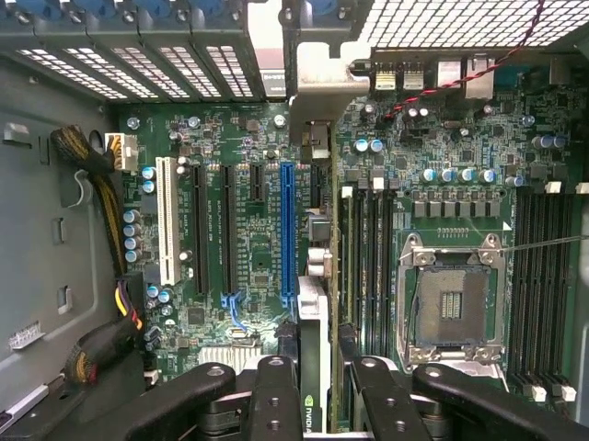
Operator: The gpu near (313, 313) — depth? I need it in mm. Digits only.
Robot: 137
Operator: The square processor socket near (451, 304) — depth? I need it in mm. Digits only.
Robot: 256
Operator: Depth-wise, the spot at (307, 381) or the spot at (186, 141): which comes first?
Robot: spot at (307, 381)
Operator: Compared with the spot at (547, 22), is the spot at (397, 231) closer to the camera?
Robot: nope
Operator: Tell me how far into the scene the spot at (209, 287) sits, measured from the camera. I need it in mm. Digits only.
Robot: 255
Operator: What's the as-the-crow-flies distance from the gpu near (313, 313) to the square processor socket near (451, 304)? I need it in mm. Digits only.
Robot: 160
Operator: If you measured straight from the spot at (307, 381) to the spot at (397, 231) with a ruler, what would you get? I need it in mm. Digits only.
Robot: 149
